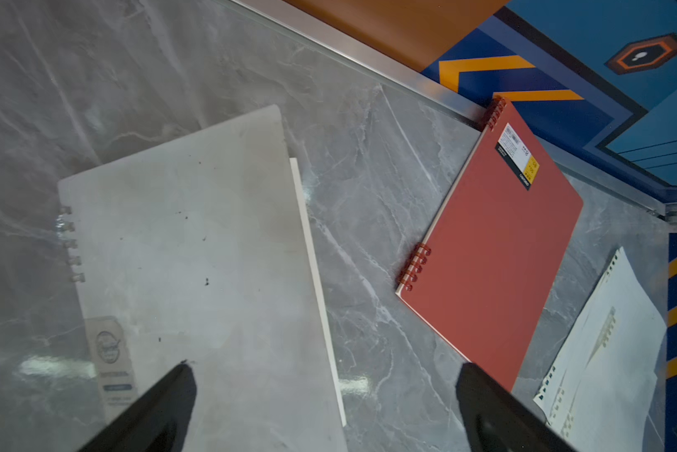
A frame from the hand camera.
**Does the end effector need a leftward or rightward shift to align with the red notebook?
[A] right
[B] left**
A

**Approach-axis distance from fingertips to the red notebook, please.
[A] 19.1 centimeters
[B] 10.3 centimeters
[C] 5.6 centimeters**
A

